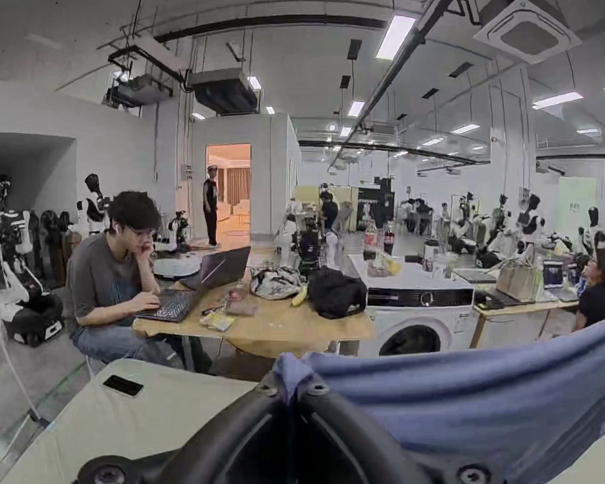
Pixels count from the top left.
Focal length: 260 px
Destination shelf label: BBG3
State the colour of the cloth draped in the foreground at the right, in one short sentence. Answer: The cloth is blue.
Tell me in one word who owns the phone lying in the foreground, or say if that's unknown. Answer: Unknown
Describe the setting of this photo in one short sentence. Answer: It is a large indoor workshop or lab with desks, robots and ceiling lights.
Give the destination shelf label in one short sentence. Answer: The destination shelf label is BBG3.
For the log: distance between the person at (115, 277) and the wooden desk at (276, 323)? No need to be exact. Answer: approximately 0.78m
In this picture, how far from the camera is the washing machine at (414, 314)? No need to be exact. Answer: approximately 1.10m
